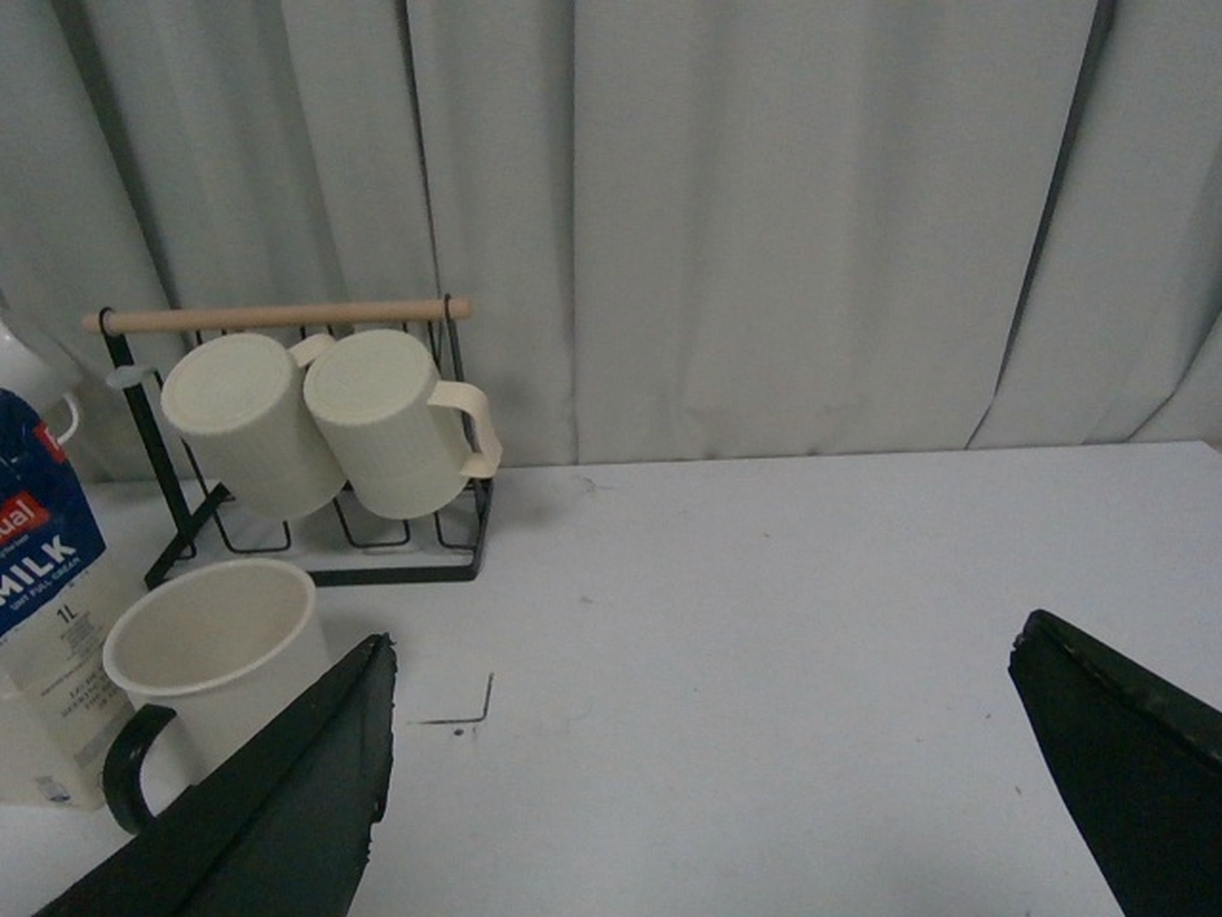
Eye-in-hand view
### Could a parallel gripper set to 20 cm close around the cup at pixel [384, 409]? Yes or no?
yes

